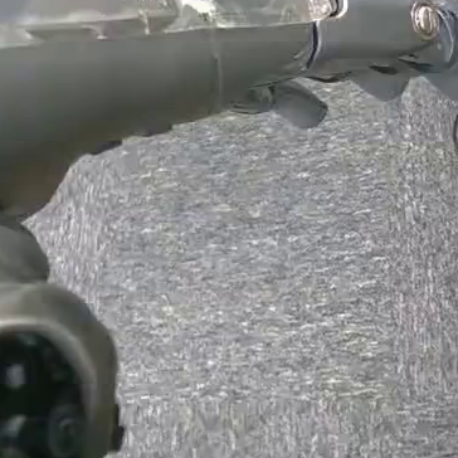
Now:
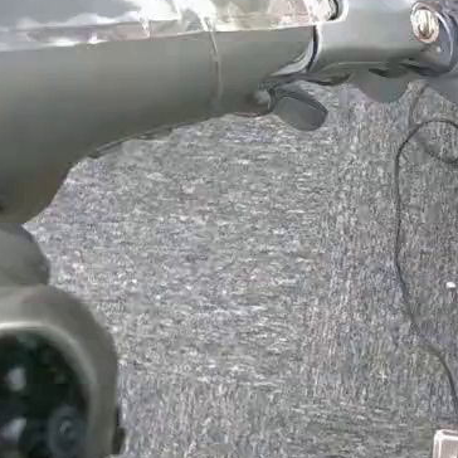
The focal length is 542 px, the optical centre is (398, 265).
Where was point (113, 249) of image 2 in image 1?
[196, 286]
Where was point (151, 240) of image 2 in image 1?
[229, 270]
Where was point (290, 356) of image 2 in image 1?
[384, 358]
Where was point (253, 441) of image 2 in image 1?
[364, 451]
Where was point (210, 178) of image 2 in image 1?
[274, 198]
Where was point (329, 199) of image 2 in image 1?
[393, 192]
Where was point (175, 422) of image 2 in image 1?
[283, 444]
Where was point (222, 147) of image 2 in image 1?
[279, 166]
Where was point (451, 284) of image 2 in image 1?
out of view
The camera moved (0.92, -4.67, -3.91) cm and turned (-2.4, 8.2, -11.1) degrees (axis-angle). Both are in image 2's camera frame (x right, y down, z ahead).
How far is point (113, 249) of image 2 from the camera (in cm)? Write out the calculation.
In image 1: (196, 286)
Lens distortion: small
Without the rotation = (196, 286) rotated by (2.4, -8.2, 11.1) degrees = (104, 214)
Shift in y = 214 − 249 = -35 px
Pixels from centre = 214 − 265 = -51 px
Depth = (focal length × move down − pixels from centre × move ahead) ÷ shift = (542 × (-4.67) − (-51) × (-3.91)) ÷ (-35) = (-2531.14 − 199.41) ÷ (-35) = -2730.55 ÷ (-35) = 78.0 cm
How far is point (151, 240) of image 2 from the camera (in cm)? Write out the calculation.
In image 1: (229, 270)
Lens distortion: small
Without the rotation = (229, 270) rotated by (2.4, -8.2, 11.1) degrees = (144, 205)
Shift in y = 205 − 240 = -35 px
Pixels from centre = 205 − 265 = -60 px
Depth = (focal length × move down − pixels from centre × move ahead) ÷ shift = (542 × (-4.67) − (-60) × (-3.91)) ÷ (-35) = (-2531.14 − 234.6) ÷ (-35) = -2765.74 ÷ (-35) = 79.0 cm
